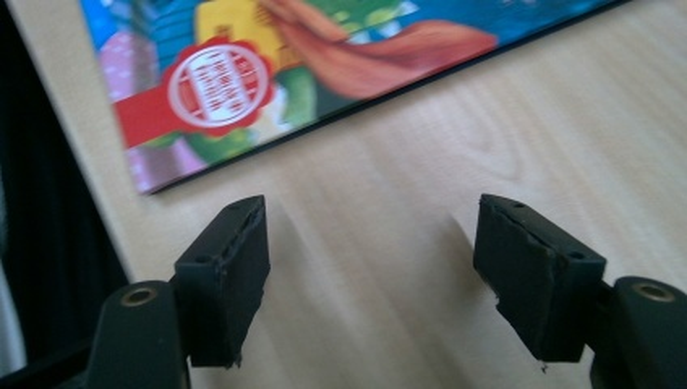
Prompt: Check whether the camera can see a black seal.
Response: No

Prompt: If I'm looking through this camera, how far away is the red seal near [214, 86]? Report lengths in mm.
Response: The distance between the lens and the red seal near [214, 86] is 124 mm.

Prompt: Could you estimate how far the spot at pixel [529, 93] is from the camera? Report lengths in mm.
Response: The spot at pixel [529, 93] is at a depth of 125 mm.

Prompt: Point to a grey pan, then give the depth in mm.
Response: I can't find the grey pan in this picture.

